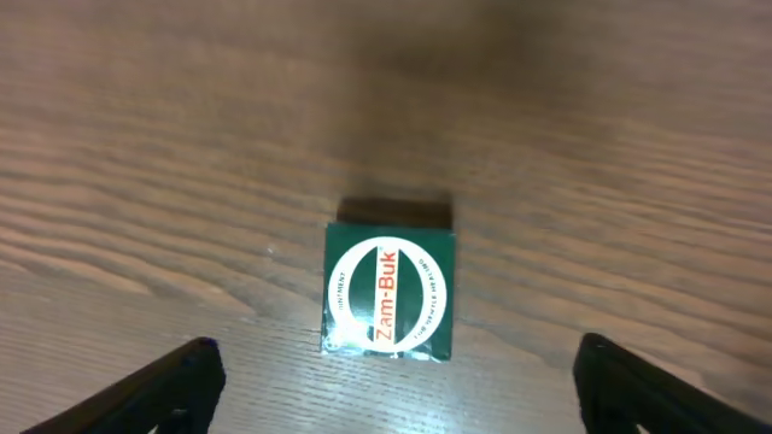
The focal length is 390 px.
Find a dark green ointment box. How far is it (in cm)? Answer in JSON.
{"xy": [387, 314], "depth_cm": 18.5}
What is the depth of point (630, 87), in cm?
19.7
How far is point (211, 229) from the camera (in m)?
0.216
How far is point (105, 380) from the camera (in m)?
0.225
